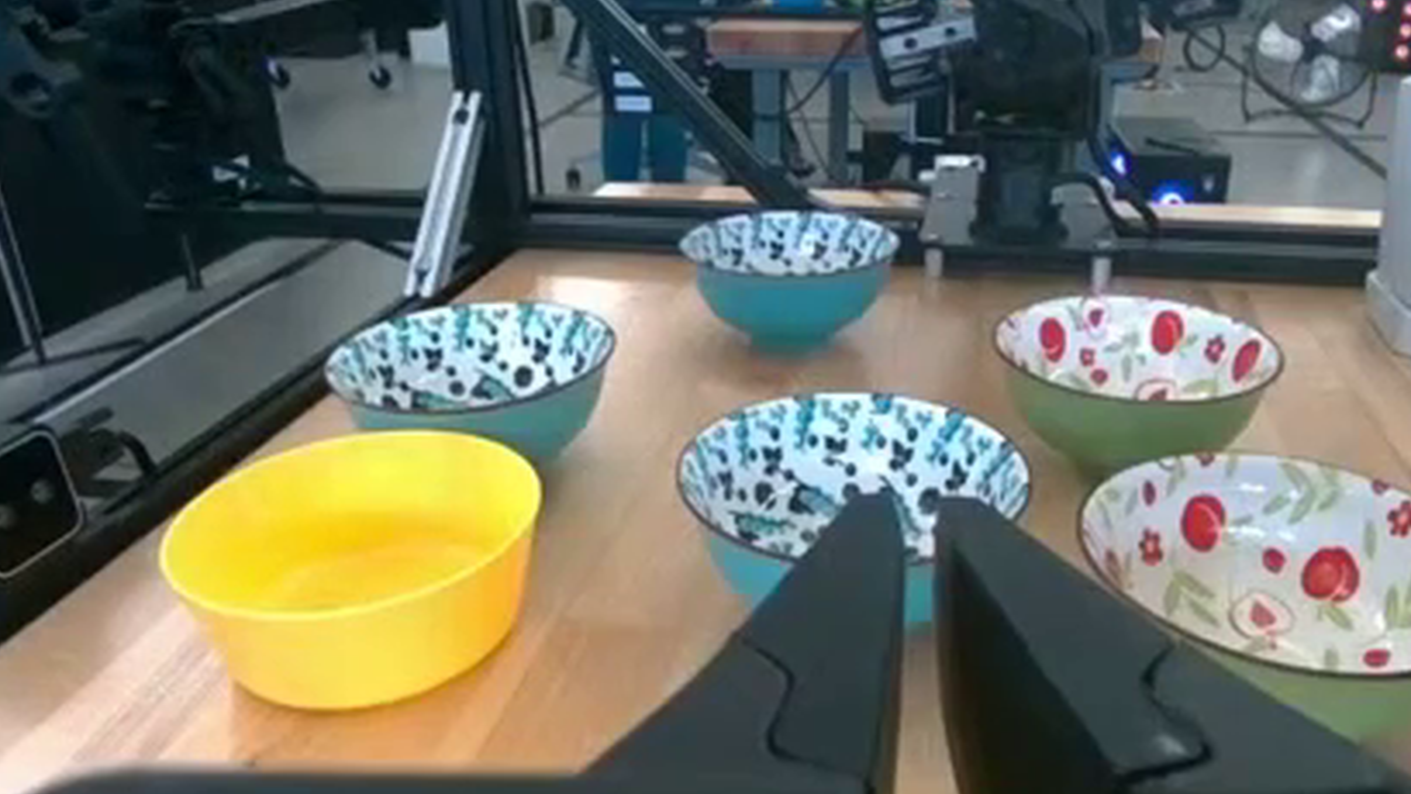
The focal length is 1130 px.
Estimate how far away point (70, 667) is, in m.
0.396
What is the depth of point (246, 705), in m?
0.377
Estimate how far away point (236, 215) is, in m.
0.906
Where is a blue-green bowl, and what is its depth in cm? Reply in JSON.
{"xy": [488, 371], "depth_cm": 56.1}
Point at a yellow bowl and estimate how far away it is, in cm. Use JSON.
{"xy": [343, 557], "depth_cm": 43.8}
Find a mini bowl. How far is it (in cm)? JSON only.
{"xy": [1302, 571], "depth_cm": 39.9}
